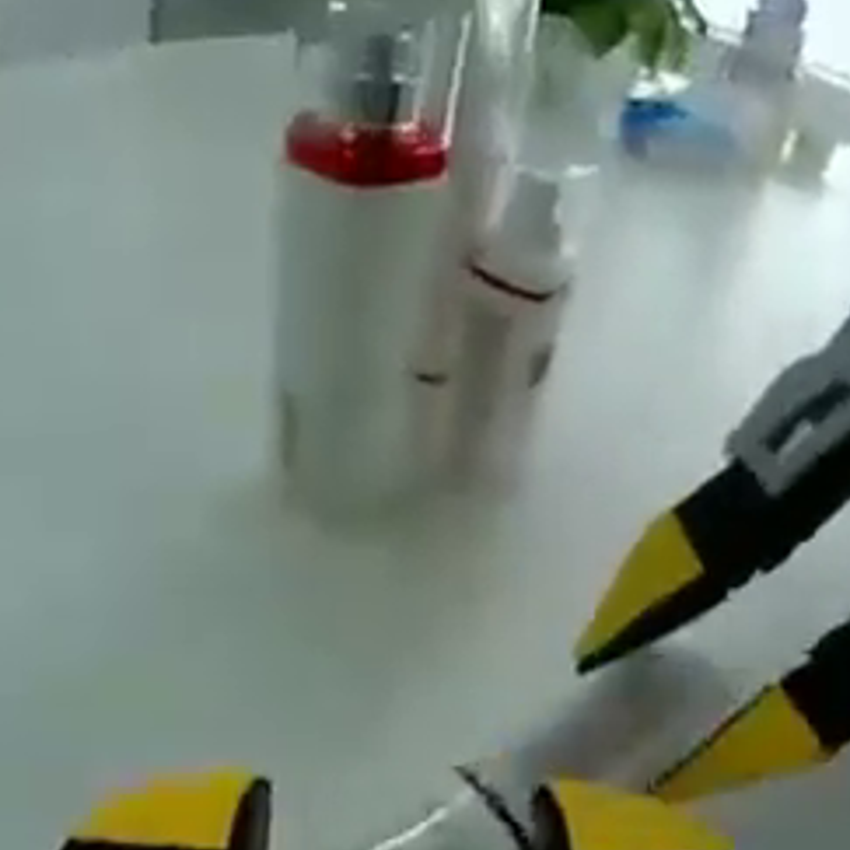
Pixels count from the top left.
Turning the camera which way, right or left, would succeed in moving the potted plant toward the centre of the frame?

right

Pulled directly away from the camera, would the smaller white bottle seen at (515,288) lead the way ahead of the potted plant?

no

